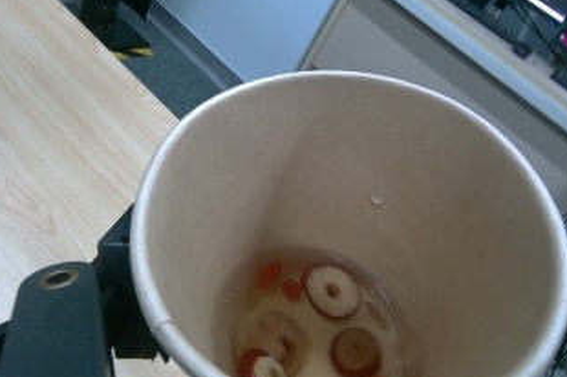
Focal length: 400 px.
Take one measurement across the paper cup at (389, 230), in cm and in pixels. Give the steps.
True span ≈ 7.5 cm
Edges: (132, 230), (564, 230)
Span in the image = 564 − 132 = 432 px
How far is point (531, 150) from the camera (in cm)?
118.2
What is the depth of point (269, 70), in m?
1.59
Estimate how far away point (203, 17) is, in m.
1.67
